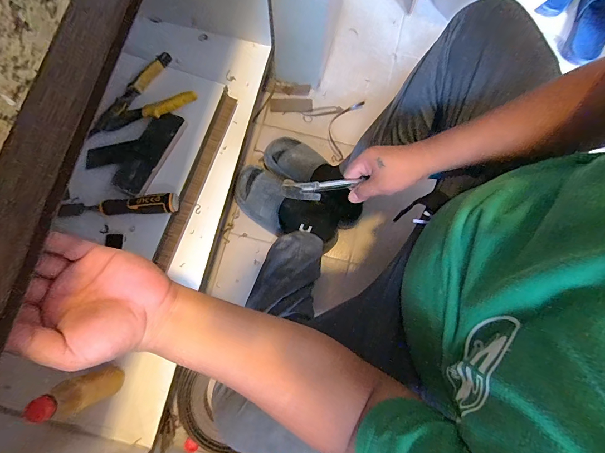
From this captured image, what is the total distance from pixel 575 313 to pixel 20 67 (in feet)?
1.105

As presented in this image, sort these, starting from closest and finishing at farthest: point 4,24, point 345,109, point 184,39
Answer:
point 4,24 → point 184,39 → point 345,109

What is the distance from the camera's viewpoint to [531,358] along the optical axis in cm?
21.0

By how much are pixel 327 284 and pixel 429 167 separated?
434 millimetres

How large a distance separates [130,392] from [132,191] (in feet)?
1.235

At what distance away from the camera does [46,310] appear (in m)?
0.262

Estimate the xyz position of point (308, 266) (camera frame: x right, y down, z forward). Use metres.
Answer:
(0.011, 0.077, 0.620)

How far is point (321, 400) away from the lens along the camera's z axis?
12.15 inches

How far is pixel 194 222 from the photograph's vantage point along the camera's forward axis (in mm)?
649

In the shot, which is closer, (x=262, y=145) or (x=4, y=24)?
(x=4, y=24)

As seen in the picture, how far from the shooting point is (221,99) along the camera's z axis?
67.1 cm

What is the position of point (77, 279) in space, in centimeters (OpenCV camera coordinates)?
(-19.7, 4.6, 27.9)

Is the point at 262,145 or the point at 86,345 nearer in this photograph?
the point at 86,345

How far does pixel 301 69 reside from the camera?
825mm

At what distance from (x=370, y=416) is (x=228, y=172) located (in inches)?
21.10

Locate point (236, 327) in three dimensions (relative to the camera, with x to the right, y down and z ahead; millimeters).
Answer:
(-63, 97, 304)

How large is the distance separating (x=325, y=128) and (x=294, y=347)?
67.2cm

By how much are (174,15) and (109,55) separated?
57.0cm

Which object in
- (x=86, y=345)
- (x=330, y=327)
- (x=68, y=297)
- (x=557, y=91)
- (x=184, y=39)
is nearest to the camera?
(x=86, y=345)

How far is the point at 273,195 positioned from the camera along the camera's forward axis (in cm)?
72.9

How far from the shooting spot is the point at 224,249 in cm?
79.3

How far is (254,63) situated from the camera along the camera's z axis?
724 millimetres

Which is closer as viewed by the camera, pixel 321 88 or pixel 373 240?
pixel 373 240
